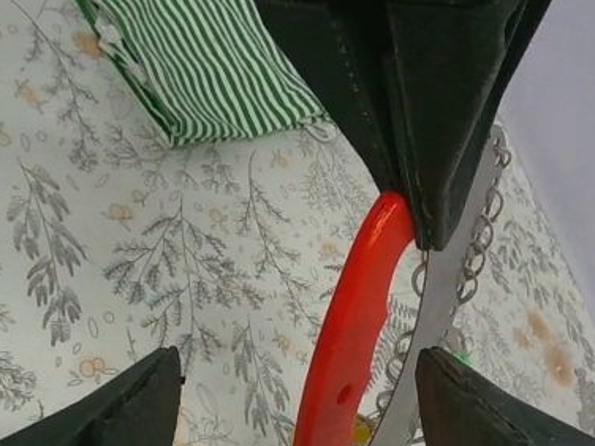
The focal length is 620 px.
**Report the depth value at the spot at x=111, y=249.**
Looks like 0.357 metres.

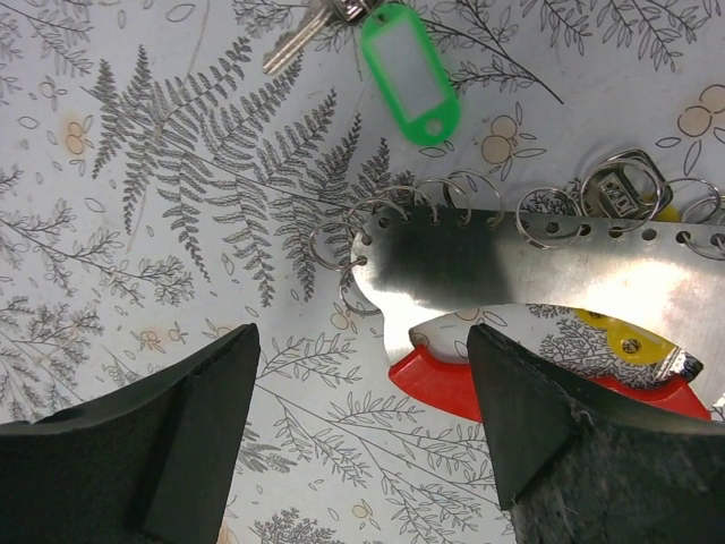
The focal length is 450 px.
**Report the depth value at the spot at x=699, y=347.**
Looks like 0.152 metres.

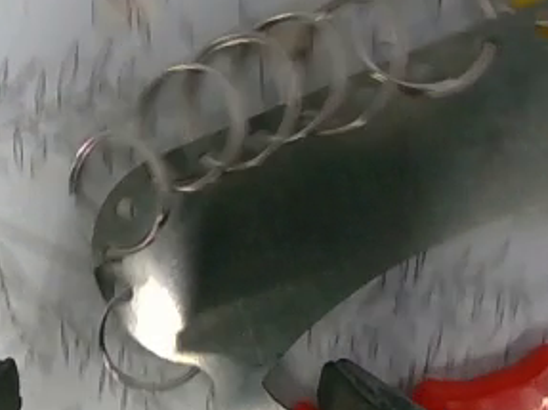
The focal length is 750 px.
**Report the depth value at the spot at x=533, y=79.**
Looks like 0.137 metres.

